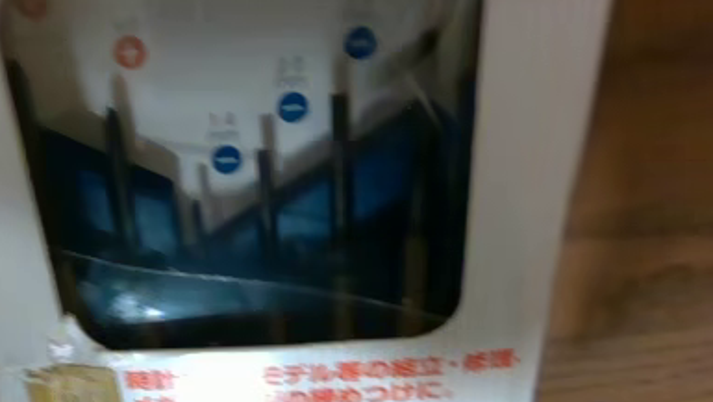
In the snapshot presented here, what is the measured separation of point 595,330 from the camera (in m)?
0.110

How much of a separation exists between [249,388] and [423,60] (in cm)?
4.8

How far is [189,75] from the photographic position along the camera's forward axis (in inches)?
2.98

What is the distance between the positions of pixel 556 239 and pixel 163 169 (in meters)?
0.050

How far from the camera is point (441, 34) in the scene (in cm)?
7.9

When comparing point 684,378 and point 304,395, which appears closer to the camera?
point 304,395

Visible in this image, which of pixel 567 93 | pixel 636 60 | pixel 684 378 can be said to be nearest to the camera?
pixel 567 93

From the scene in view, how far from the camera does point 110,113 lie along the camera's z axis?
0.075 m

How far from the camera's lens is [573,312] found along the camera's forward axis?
10.8cm

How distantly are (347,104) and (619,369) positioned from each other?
74 millimetres

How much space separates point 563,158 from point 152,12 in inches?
2.03

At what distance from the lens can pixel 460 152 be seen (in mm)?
71

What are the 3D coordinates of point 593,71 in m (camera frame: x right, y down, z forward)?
(0.025, -0.014, 0.068)

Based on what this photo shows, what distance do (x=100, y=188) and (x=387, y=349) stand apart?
0.043 meters

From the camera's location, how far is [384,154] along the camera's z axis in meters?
0.081

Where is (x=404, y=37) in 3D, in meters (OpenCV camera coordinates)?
(0.006, -0.021, 0.079)

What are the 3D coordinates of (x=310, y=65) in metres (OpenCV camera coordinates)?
(-0.006, -0.017, 0.078)

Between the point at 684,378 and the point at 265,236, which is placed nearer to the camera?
the point at 265,236

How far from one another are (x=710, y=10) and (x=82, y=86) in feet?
0.281

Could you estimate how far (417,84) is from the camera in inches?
3.16

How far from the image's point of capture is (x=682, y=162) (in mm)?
100

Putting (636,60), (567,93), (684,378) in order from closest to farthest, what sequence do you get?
(567,93) < (636,60) < (684,378)
